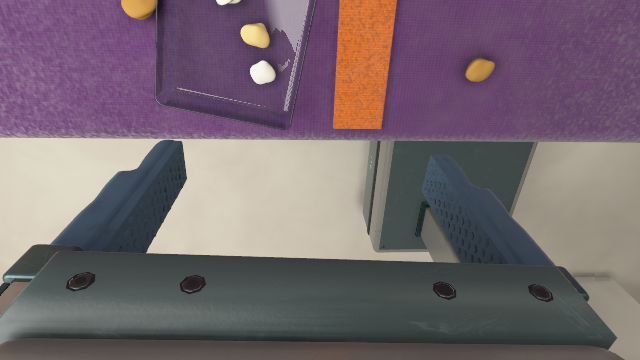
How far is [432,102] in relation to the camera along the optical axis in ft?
1.397

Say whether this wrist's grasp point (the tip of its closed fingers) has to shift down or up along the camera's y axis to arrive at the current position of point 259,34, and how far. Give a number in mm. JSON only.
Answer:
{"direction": "up", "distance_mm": 143}

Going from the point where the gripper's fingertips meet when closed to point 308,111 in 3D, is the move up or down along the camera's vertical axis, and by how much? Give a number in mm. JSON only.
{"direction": "up", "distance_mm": 76}

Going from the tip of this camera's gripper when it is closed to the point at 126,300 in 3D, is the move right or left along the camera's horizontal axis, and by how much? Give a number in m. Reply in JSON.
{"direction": "left", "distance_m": 0.030}

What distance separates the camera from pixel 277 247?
4.847ft

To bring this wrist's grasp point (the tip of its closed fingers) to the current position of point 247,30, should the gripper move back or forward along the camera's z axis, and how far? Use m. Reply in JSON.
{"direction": "forward", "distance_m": 0.196}

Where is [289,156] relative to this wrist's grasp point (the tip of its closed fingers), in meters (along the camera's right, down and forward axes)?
(-0.105, -0.079, 1.114)

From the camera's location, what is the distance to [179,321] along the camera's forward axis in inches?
2.41

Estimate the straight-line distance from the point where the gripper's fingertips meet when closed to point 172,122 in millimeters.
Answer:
314

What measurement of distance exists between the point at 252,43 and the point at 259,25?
0.064ft

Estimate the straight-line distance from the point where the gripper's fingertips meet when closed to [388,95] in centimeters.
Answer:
28.5

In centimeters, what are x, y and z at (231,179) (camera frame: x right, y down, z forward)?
(-32.8, -0.2, 131.0)

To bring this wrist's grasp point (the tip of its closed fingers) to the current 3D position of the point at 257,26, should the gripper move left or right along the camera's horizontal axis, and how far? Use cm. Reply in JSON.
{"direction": "left", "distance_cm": 5.8}

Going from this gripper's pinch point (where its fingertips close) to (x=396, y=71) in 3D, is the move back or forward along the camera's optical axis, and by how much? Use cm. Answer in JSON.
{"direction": "forward", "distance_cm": 24.2}

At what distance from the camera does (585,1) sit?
1.248ft

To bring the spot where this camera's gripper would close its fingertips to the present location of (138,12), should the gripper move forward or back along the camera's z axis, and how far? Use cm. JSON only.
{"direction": "forward", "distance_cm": 18.2}

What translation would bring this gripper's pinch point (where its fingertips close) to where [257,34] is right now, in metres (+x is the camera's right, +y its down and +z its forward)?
(-0.059, -0.143, 0.198)

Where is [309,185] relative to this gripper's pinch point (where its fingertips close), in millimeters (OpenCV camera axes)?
(-34, 27, 1177)

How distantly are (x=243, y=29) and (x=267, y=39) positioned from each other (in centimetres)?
2.6
